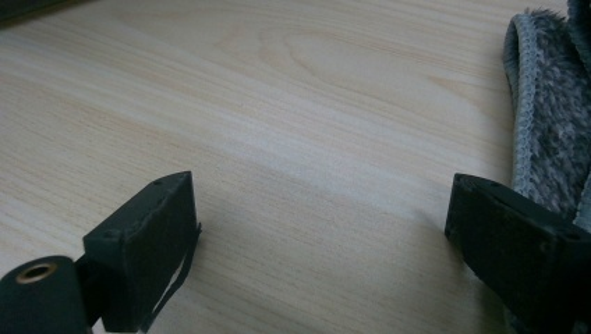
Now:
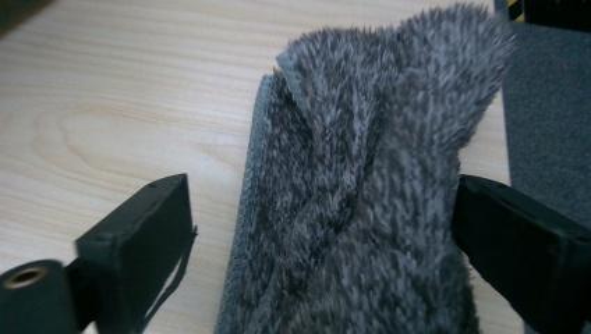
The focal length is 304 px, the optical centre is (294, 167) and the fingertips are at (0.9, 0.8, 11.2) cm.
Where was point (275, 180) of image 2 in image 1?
[553, 108]
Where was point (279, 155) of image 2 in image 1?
[555, 85]
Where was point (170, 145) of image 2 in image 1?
[400, 73]
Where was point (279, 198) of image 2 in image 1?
[560, 127]
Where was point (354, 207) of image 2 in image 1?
out of view
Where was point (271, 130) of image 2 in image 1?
[543, 61]
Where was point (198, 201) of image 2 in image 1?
[439, 127]
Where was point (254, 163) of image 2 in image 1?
[532, 86]
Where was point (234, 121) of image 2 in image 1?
[464, 62]
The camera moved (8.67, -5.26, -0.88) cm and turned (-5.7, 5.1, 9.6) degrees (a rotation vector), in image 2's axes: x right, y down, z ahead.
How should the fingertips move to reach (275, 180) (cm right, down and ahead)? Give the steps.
In image 1: (553, 108)
Lens distortion: small
With the camera's turn undone = (553, 108) rotated by (5.7, -5.1, -9.6) degrees = (501, 42)
Parallax in x = 501 − 275 = 226 px
Pixels from centre = 501 − 294 = 207 px
Depth = (focal length × move right − pixels from centre × move ahead) / parallax = (304 × 8.67 − 207 × (-0.88)) / 226 = (2635.68 − (-182.16)) / 226 = 2817.84 / 226 = 12.5 cm
Right of the camera = (x − centre x) × depth / focal length = (275 − 294) × 12.5 / 304 = -0.8 cm
Down from the camera = (y − centre y) × depth / focal length = (180 − 167) × 12.5 / 304 = 0.5 cm
From the fingertips = (right, down, depth) − fingertips = (-0.8, 0.5, 12.5) − (0.9, 0.8, 11.2) = (-1.7, -0.3, 1.3) cm
Between the fingers? maybe
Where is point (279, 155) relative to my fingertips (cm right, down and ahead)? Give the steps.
In image 1: (555, 85)
Lens distortion: small
With the camera's turn undone = (555, 85) rotated by (5.7, -5.1, -9.6) degrees = (501, 19)
Parallax in x = 501 − 279 = 222 px
Pixels from centre = 501 − 294 = 207 px
Depth = (focal length × move right − pixels from centre × move ahead) / parallax = (304 × 8.67 − 207 × (-0.88)) / 222 = (2635.68 − (-182.16)) / 222 = 2817.84 / 222 = 12.7 cm
Right of the camera = (x − centre x) × depth / focal length = (279 − 294) × 12.7 / 304 = -0.6 cm
Down from the camera = (y − centre y) × depth / focal length = (155 − 167) × 12.7 / 304 = -0.5 cm
From the fingertips = (right, down, depth) − fingertips = (-0.6, -0.5, 12.7) − (0.9, 0.8, 11.2) = (-1.5, -1.3, 1.5) cm
Between the fingers? no
